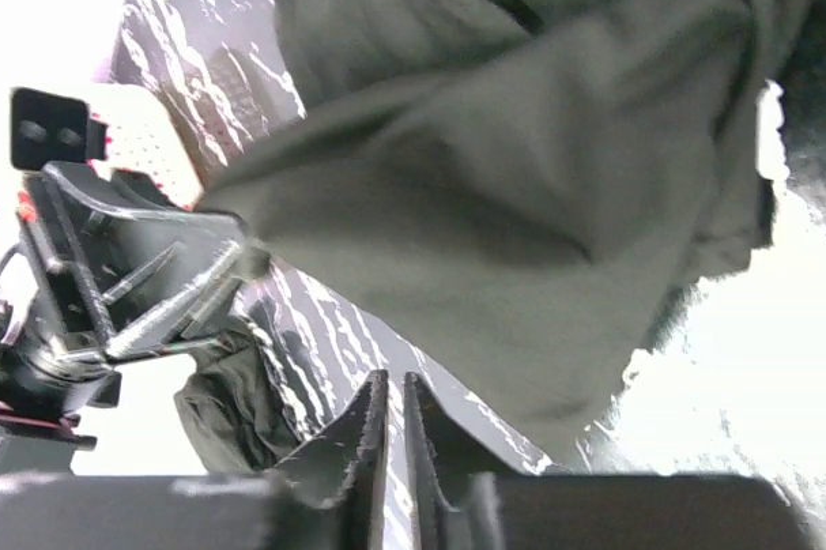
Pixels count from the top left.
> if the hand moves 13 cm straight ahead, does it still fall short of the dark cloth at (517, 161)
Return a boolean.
false
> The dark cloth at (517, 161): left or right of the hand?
right
